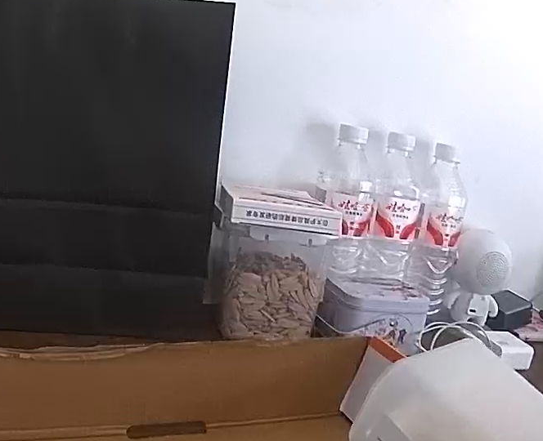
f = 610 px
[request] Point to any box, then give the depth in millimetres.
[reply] x=157, y=390, 398 millimeters
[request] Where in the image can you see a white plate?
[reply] white plate not visible
